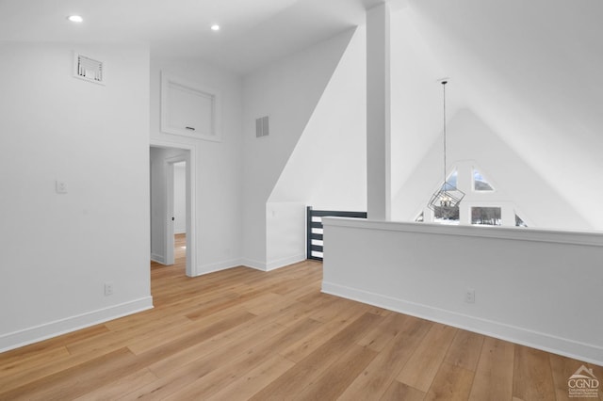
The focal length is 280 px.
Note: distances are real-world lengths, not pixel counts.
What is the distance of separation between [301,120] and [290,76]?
2.49 feet

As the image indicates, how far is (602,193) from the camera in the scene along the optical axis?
3.50 metres

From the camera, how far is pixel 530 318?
7.73 ft

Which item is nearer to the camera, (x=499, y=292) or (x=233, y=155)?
(x=499, y=292)

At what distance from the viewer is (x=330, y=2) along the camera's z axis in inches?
123

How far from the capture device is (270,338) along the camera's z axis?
8.25 ft

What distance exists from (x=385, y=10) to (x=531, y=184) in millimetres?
5813

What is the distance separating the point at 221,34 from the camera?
11.5ft

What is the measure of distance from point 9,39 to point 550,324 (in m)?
5.11

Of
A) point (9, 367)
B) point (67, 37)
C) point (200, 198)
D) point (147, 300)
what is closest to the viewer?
point (9, 367)

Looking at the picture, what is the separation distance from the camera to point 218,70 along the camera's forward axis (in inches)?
184

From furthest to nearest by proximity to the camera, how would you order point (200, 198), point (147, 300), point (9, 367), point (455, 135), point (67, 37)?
point (455, 135) → point (200, 198) → point (147, 300) → point (67, 37) → point (9, 367)

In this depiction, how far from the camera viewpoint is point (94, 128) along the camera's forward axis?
2.85 meters

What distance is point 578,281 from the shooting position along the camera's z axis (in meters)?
2.17

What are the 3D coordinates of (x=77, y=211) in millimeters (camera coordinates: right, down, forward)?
(-2225, 108, 2760)

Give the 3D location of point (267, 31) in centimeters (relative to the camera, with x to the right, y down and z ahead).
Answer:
(-45, -219, 360)

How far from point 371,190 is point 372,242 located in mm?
632

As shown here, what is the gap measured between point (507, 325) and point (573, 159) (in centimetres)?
239

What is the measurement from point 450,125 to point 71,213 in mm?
8211

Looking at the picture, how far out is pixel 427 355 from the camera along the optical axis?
2.23 metres

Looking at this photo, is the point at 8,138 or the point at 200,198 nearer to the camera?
the point at 8,138

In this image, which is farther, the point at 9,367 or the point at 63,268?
the point at 63,268

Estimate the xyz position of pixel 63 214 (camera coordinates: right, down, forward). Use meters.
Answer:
(-2.29, 0.13, 2.67)
